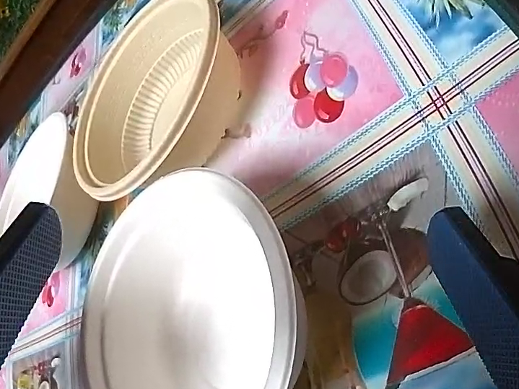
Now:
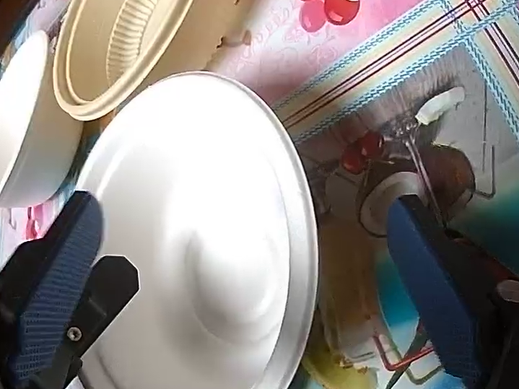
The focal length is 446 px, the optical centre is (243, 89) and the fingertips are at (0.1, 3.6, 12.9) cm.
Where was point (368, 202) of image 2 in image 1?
[347, 276]
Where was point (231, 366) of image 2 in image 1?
out of view
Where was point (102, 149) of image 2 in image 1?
[119, 231]
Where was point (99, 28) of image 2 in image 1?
[114, 114]
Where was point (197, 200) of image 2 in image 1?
[201, 274]
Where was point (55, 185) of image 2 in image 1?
[71, 256]
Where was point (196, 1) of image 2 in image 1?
[203, 99]
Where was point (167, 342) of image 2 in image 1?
out of view
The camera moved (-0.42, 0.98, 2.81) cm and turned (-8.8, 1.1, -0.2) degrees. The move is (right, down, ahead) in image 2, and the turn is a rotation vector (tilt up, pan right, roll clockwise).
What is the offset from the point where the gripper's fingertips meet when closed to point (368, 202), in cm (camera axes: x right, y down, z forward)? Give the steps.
Same point in image 1: (347, 276)
Lens distortion: significant, but it mostly cancels in the depth
With the camera's turn undone = (347, 276) rotated by (8.8, -1.1, 0.2) degrees = (333, 199)
Disparity in x = 333 - 368 = -35 px
Pixels from centre = 333 - 243 = 90 px
Depth = (focal length · move right - pixels from centre · move ahead) / disparity = (446 · (-0.42) - 90 · 2.81) / (-35) = (-187.32 - 252.9) / (-35) = -440.22 / (-35) = 12.6 cm
Right of the camera ≈ 3.7 cm
Down from the camera ≈ 3.4 cm
Offset = (right, down, depth) - fingertips = (3.7, 3.4, 12.6) - (0.1, 3.6, 12.9) = (3.6, -0.2, -0.3) cm
Between the fingers? maybe
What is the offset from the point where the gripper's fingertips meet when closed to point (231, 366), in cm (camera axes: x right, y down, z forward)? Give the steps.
Same point in image 1: out of view, so can't triangulate
Depth by eye ≈ 13.1 cm
Right of the camera ≈ -0.4 cm
Down from the camera ≈ 9.5 cm
Offset = (right, down, depth) - fingertips = (-0.4, 9.5, 13.1) - (0.1, 3.6, 12.9) = (-0.5, 5.9, 0.2) cm
Between the fingers? no
